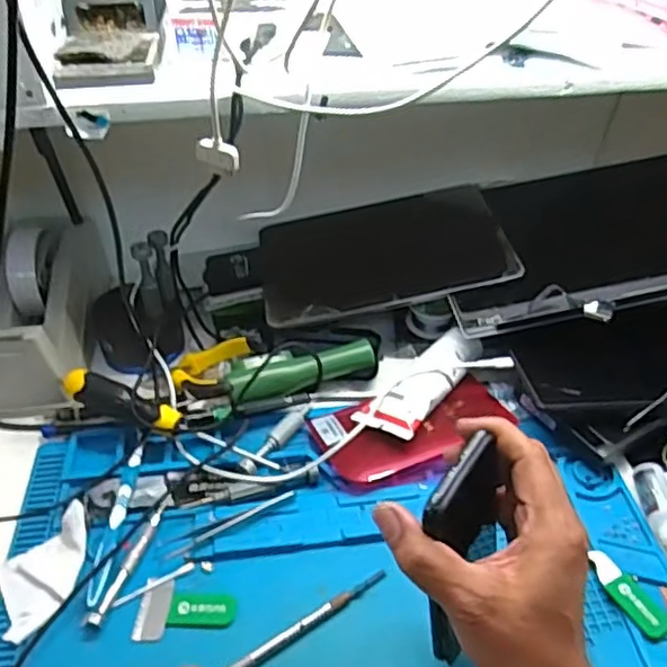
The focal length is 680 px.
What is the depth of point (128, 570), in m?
0.48
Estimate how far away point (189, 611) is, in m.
0.46
